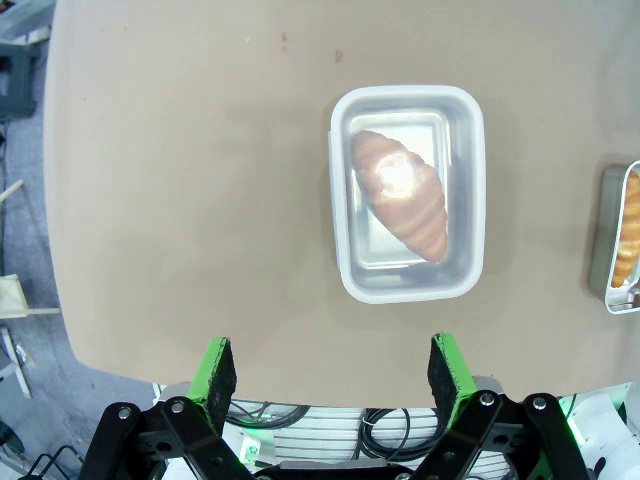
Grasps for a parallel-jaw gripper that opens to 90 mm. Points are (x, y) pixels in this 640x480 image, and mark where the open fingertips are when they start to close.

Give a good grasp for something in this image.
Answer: [[371, 225], [437, 160]]

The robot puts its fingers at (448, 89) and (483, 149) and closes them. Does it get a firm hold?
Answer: No

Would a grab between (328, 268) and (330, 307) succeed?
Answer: No

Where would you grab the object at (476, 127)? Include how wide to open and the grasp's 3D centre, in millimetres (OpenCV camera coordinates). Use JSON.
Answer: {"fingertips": [[449, 217], [486, 217]], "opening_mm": 42, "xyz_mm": [154, -29, 354]}

